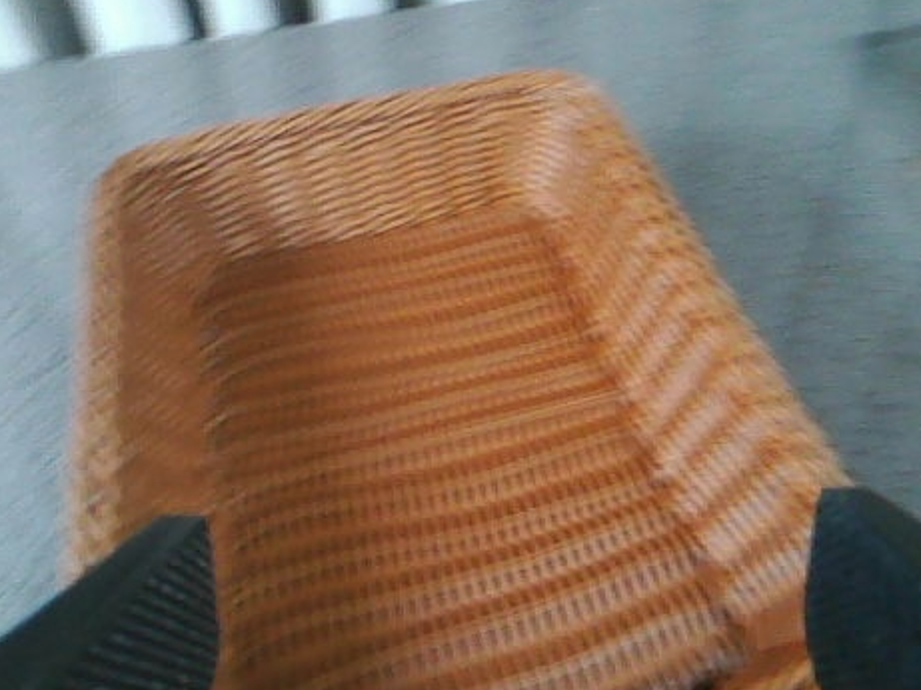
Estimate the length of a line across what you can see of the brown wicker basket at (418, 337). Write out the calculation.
True size ≈ 24.3 cm
Edges: (72, 532), (798, 404)
Apparent size = √((798 - 72)² + (532 - 404)²) = 737 px
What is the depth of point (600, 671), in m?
0.329
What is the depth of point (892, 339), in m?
0.451
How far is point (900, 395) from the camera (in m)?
0.428
